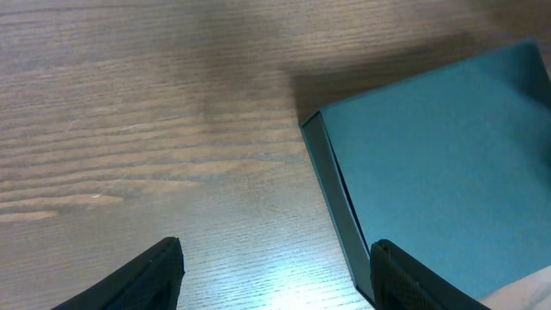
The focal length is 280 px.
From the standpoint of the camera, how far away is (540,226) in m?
0.22

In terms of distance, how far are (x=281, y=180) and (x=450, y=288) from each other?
23.1cm

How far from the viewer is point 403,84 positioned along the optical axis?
0.22 m

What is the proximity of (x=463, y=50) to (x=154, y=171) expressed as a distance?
36.7cm

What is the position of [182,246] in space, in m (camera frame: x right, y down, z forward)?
(-0.091, 0.089, 0.276)

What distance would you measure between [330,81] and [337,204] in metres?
0.13

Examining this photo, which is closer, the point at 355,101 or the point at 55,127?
the point at 355,101

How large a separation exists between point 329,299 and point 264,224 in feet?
0.33

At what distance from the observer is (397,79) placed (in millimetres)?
311

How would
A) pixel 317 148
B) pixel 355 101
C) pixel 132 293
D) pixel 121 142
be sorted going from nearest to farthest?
pixel 132 293, pixel 355 101, pixel 317 148, pixel 121 142

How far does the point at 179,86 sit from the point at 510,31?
38.9 centimetres

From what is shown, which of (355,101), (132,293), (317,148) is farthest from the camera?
(317,148)

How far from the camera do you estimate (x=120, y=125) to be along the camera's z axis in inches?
10.94

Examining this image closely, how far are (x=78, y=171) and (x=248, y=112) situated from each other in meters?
0.17

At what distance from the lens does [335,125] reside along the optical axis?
213 millimetres

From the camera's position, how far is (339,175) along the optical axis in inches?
8.36

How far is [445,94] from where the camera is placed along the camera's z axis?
0.731 feet

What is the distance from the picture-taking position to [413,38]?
31.7cm

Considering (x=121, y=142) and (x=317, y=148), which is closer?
(x=317, y=148)

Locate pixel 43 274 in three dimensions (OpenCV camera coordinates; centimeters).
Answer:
(-21.4, 11.1, 26.1)

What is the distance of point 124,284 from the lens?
0.06 metres

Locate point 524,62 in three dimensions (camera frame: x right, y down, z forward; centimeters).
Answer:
(20.9, -7.8, 23.2)
